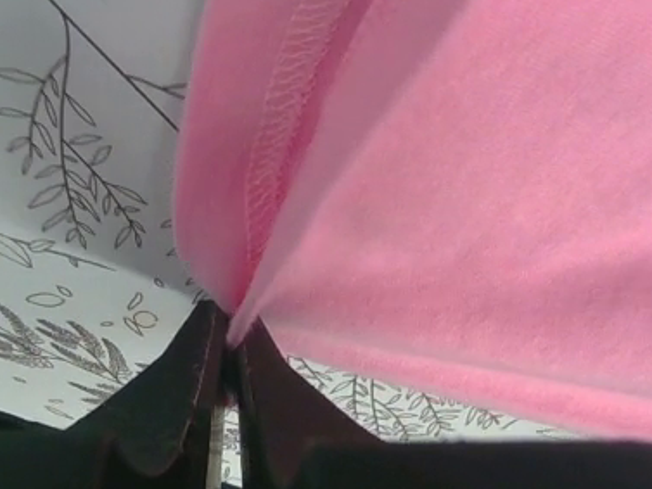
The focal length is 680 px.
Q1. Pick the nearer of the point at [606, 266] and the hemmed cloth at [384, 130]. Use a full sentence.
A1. The point at [606, 266] and the hemmed cloth at [384, 130] differ in depth, and the closer of them is the hemmed cloth at [384, 130].

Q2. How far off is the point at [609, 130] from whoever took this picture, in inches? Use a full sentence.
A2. The camera sees the point at [609, 130] at a depth of 5 inches.

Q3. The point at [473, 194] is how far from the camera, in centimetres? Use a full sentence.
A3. The z-distance from the camera to the point at [473, 194] is 12 centimetres.

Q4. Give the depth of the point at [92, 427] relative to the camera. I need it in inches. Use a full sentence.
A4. From where the picture was taken, the point at [92, 427] is about 3 inches away.

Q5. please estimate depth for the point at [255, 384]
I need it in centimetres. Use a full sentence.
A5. Relative to the camera, the point at [255, 384] sits at a depth of 10 centimetres.

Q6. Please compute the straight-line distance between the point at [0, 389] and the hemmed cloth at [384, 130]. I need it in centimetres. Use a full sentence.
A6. The 3D distance between the point at [0, 389] and the hemmed cloth at [384, 130] comes to 13 centimetres.

